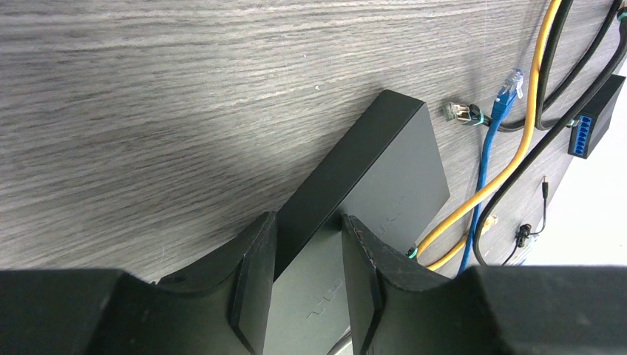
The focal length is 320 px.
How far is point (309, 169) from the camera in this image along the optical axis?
0.519 feet

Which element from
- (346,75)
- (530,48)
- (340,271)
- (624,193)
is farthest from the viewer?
(624,193)

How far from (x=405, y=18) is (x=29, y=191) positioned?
162mm

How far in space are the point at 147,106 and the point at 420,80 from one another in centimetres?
14.5

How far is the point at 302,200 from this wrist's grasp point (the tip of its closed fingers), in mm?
9

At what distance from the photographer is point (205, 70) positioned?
106 millimetres

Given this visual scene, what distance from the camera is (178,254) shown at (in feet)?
0.432

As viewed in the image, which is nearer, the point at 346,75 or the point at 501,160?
the point at 346,75

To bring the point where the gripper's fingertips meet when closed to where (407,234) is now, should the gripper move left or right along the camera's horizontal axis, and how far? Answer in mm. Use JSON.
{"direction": "right", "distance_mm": 63}

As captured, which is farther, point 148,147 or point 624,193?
point 624,193

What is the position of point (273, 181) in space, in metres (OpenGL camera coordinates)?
(-0.018, -0.001, -0.147)

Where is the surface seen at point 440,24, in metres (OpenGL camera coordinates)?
(0.069, 0.084, -0.173)

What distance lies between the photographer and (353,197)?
15.0 centimetres

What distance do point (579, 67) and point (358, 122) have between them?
1.142 feet

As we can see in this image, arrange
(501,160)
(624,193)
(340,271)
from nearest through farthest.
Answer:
(340,271)
(501,160)
(624,193)

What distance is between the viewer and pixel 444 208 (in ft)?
0.977

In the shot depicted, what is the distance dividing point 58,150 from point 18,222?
24 mm

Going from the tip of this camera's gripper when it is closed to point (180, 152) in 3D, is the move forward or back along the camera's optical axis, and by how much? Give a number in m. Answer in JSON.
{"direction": "back", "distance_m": 0.036}

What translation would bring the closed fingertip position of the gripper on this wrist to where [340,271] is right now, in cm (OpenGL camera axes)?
(1.7, -3.1, -1.9)

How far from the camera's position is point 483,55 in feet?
0.715

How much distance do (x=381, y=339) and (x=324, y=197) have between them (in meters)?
0.090

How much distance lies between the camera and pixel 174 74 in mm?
100

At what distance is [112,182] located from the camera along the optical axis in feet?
0.337

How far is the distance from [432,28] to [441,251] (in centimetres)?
25.3

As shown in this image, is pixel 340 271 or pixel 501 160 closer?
pixel 340 271

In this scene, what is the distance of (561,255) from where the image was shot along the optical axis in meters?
0.737

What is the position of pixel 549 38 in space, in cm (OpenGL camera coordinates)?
(17.5, 10.4, -23.5)
